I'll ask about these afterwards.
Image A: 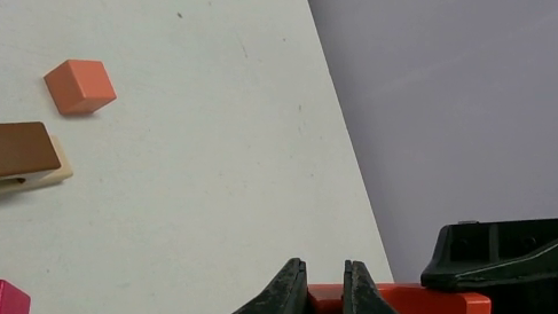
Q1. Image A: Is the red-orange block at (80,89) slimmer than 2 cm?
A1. nope

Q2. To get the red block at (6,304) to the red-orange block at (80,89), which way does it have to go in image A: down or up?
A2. up

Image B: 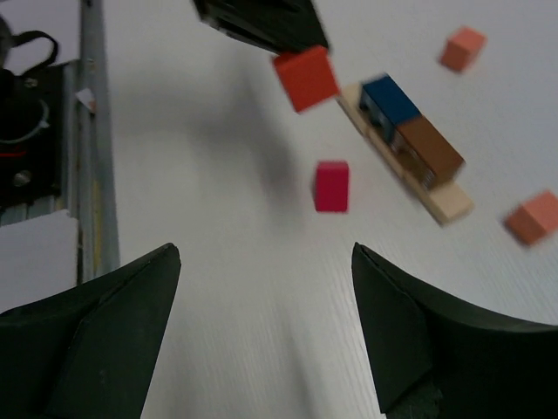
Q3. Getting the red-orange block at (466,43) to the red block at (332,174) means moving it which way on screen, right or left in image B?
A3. left

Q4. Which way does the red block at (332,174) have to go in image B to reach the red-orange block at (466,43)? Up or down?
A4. up

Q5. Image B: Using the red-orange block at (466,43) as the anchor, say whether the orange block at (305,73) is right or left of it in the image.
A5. left

